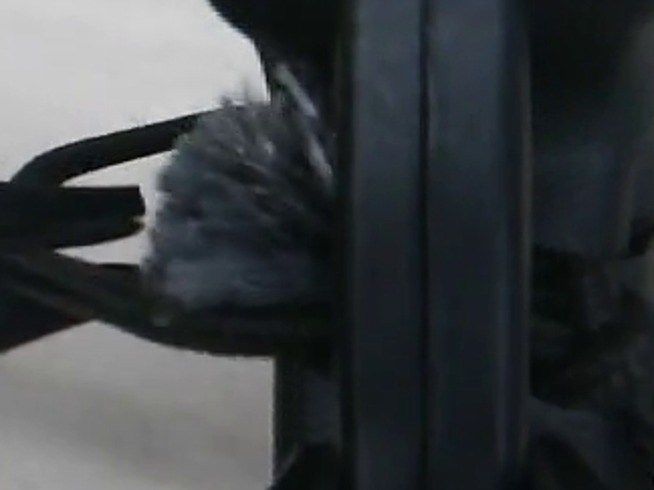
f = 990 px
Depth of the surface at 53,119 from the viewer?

13.7 in

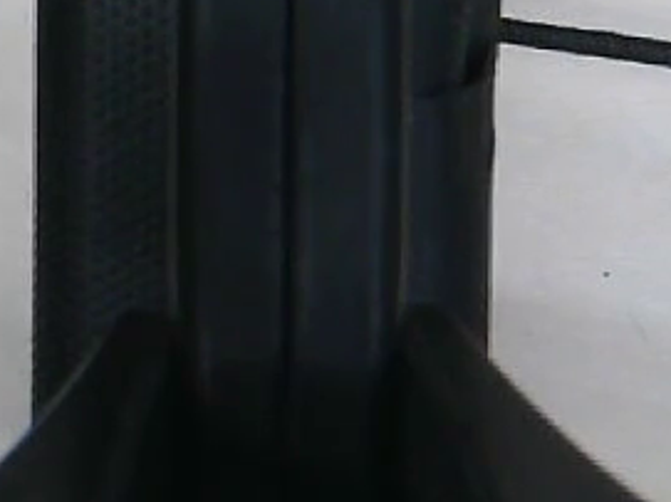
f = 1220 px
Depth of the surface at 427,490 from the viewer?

4.0 in

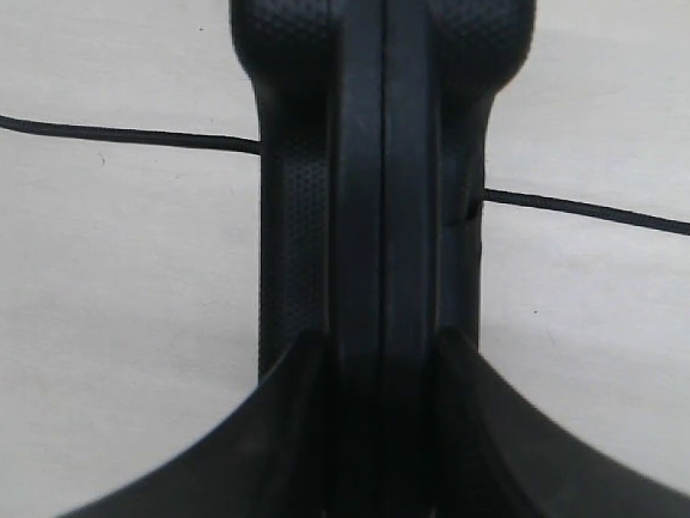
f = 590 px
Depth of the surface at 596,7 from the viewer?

12.0 in

